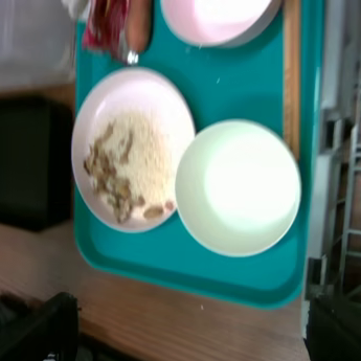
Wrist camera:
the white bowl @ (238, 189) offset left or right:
right: 4.4 cm
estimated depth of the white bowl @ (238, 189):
33.6 cm
